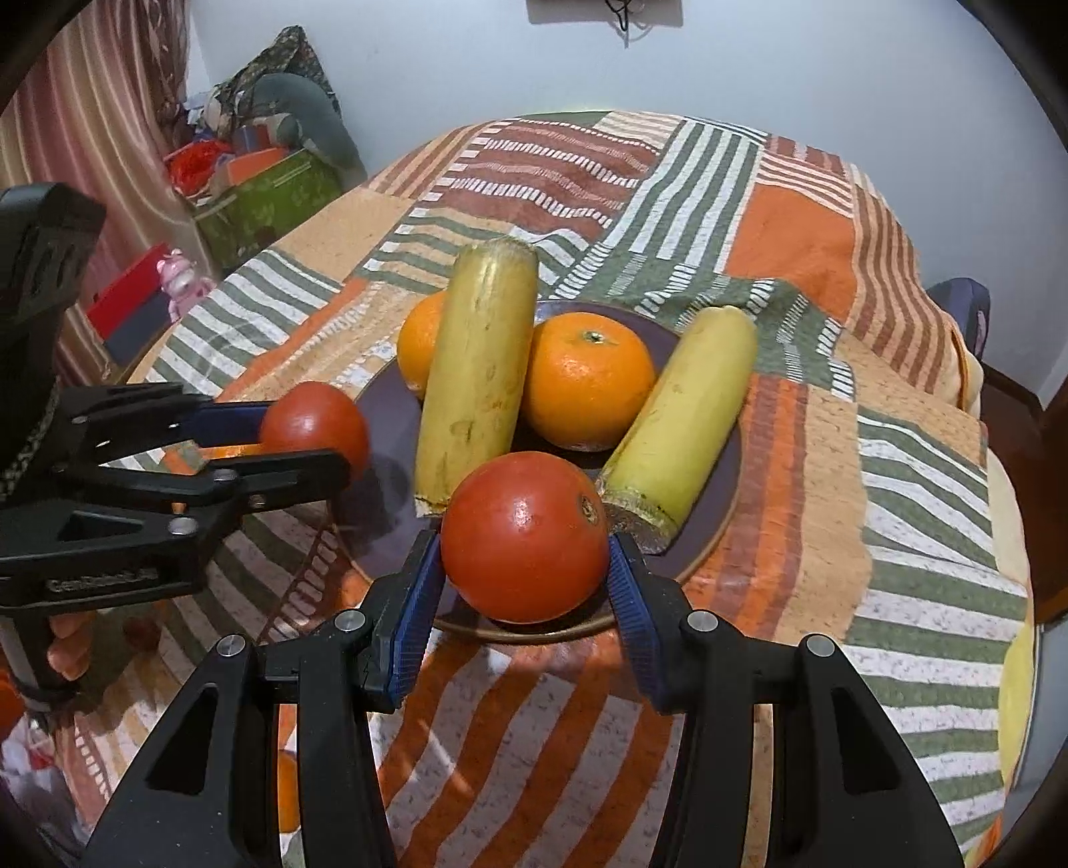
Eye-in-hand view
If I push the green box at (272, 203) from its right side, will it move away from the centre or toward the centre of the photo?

away from the centre

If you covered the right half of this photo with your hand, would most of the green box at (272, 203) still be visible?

yes

